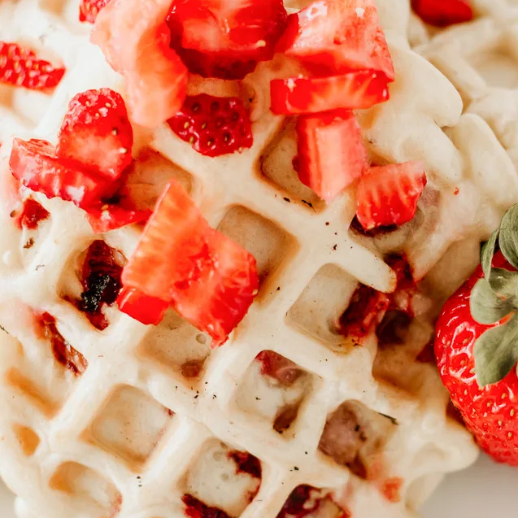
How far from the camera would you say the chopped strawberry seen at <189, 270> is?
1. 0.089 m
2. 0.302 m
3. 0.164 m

3

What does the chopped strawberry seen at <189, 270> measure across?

0.017 m

